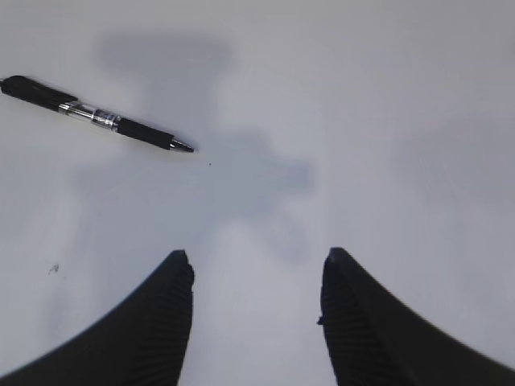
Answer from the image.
I need to center on the pen located at x=17, y=86. Shift left or right?
[A] right
[B] left
B
Give the vertical distance between the gripper's pointing direction and the pen located at x=17, y=86 in the hand-mounted camera view. (in mm) No need to be exact.
17 mm up
How much does the wrist need to advance for the fingertips to be even with the pen located at x=17, y=86?
[A] 657 mm
[B] 183 mm
[C] 347 mm
B
